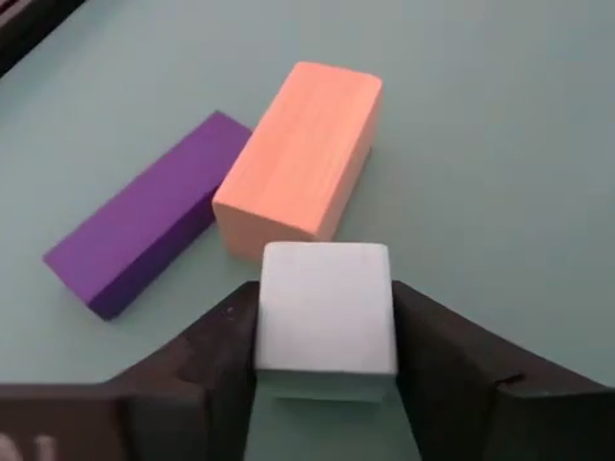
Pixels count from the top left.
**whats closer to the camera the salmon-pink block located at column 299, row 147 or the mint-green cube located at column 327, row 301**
the mint-green cube

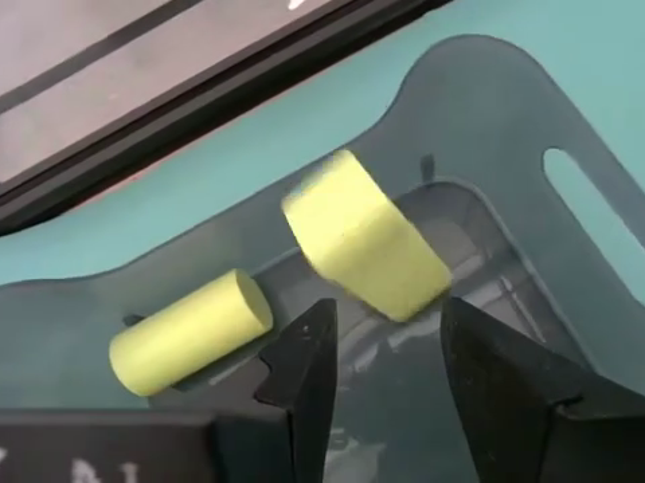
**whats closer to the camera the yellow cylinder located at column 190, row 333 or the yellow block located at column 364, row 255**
the yellow block

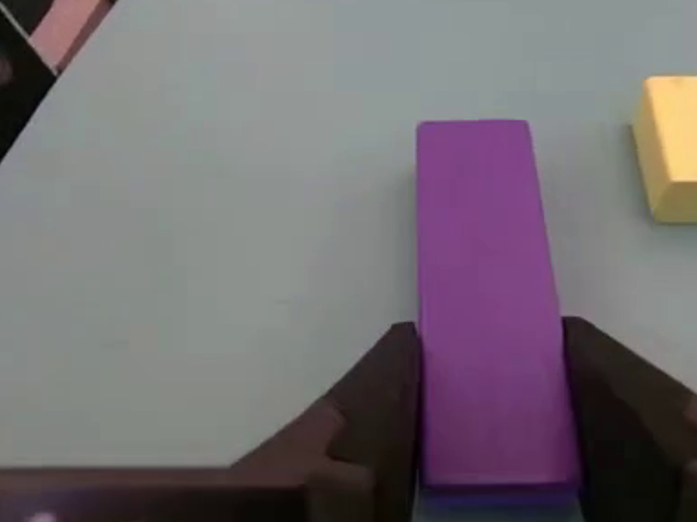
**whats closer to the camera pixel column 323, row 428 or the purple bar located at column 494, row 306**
pixel column 323, row 428

